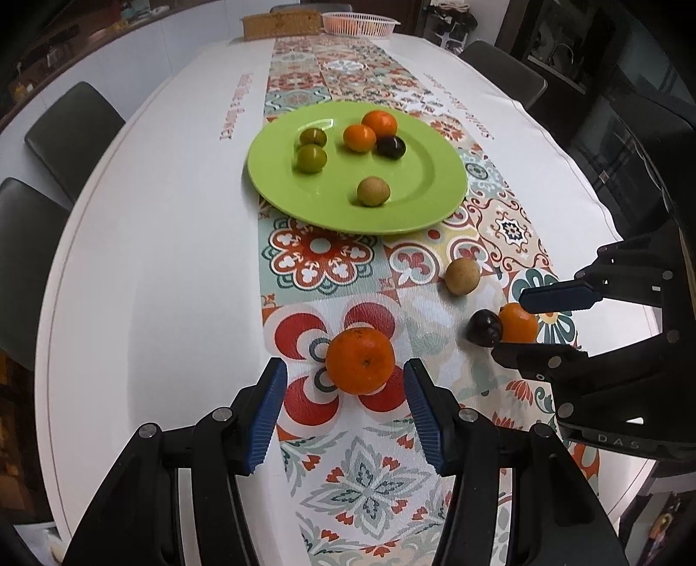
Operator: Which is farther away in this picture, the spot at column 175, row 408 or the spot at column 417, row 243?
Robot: the spot at column 417, row 243
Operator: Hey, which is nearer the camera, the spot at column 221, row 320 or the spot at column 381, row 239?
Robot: the spot at column 221, row 320
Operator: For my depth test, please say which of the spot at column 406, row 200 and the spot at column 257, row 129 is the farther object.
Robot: the spot at column 257, row 129
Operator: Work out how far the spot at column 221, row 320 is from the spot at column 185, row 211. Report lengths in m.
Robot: about 0.125 meters
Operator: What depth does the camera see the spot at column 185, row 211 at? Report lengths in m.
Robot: about 0.217 meters
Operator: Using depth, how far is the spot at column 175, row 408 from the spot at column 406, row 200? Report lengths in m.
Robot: about 0.253 meters
